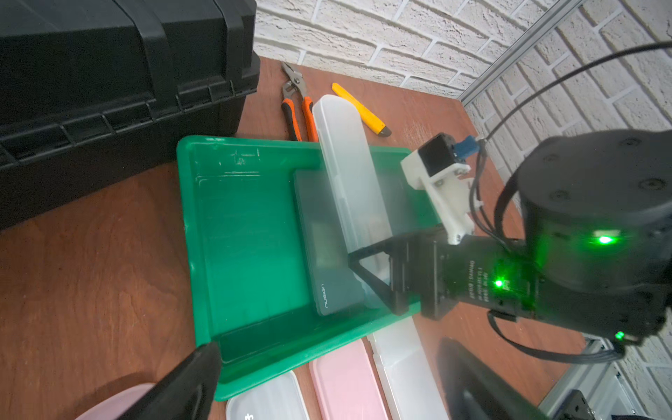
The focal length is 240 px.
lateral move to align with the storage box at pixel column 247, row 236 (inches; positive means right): -4
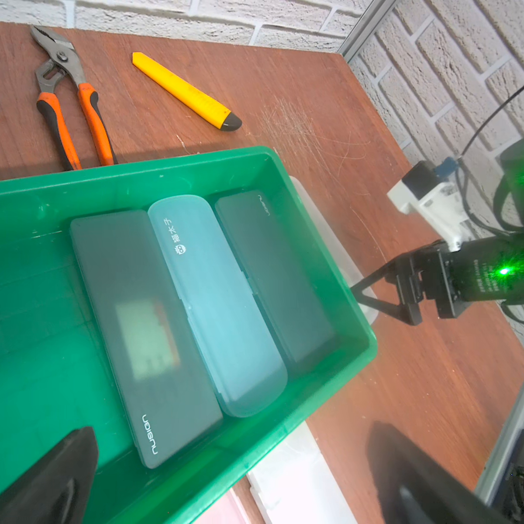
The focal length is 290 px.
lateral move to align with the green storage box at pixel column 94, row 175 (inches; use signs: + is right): -4
